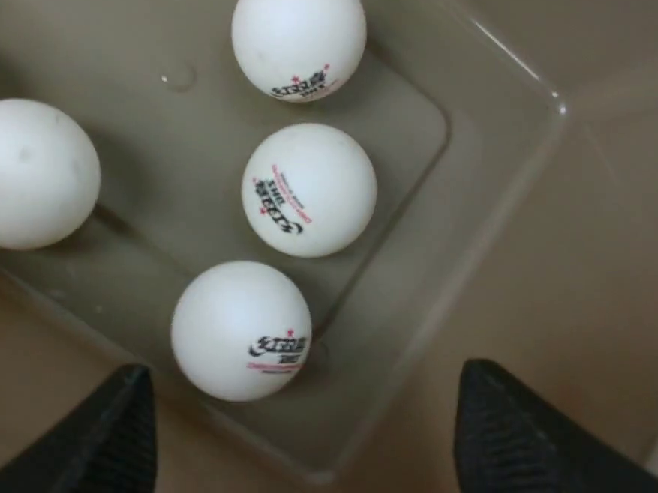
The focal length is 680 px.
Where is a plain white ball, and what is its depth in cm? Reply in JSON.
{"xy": [308, 188], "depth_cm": 17.8}
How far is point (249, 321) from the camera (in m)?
0.17
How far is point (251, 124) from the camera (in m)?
0.21
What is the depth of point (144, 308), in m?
0.20
